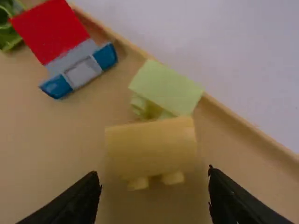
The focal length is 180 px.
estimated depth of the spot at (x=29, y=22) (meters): 0.10
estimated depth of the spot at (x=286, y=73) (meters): 0.13
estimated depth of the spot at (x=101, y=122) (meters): 0.11
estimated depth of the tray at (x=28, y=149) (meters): 0.11
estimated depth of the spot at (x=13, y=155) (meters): 0.11
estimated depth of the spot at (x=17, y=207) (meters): 0.10
